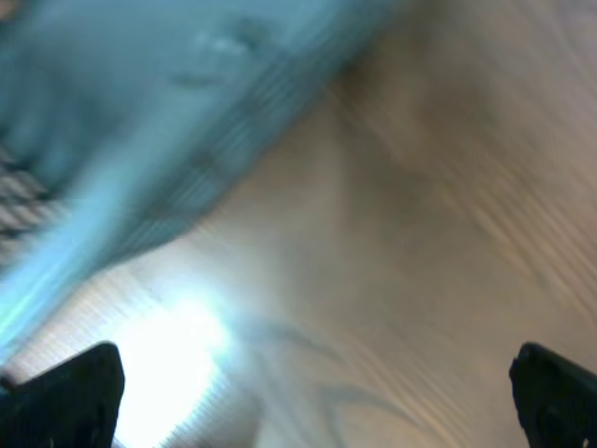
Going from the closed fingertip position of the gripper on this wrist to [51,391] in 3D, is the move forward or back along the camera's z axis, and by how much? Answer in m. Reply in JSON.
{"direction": "back", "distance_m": 0.022}

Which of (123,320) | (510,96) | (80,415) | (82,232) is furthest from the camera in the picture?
(510,96)

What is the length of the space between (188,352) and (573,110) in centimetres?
46.3

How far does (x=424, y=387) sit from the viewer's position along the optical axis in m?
0.383

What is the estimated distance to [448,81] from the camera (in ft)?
1.339

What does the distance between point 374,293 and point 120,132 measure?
0.286m

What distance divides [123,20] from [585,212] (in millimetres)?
502

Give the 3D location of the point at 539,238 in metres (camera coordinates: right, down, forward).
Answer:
(0.246, 0.015, 0.401)

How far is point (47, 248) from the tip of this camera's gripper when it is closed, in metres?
0.076

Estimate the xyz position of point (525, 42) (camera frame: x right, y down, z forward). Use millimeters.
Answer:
(242, -193, 417)

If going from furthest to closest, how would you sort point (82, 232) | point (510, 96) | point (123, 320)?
point (510, 96) > point (123, 320) > point (82, 232)

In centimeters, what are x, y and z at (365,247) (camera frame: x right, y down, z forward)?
(6.5, 2.2, 39.0)

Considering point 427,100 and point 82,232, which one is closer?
point 82,232

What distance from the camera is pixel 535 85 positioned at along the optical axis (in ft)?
1.358

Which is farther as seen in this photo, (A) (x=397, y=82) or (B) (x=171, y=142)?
(A) (x=397, y=82)

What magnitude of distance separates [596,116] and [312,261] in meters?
0.341

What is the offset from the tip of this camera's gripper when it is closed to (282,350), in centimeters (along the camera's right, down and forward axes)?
(-1.7, 8.5, 28.5)

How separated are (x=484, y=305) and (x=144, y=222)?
1.175ft

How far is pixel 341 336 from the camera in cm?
38.3

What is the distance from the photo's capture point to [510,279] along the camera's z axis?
396mm

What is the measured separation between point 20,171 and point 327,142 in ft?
0.940

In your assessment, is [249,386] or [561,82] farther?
[561,82]

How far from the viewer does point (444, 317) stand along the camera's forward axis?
0.389 m

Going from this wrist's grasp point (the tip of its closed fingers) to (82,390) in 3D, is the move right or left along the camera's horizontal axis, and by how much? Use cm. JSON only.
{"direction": "left", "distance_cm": 4.6}

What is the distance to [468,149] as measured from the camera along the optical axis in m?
0.404

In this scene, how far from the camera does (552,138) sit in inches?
16.15

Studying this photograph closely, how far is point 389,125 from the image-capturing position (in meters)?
0.401
